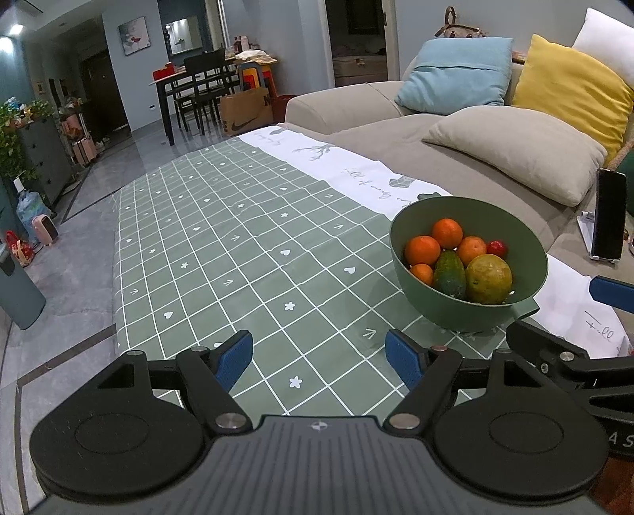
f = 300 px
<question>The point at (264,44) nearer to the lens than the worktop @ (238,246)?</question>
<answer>Nope</answer>
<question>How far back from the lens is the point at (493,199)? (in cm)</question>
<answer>Approx. 50.2 cm</answer>
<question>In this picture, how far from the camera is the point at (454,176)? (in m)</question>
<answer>Approx. 0.568 m</answer>
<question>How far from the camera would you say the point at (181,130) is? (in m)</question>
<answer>Approx. 2.989 m</answer>
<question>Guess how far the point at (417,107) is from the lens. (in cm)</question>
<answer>Approx. 97.2 cm</answer>
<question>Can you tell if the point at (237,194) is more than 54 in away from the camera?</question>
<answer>Nope</answer>
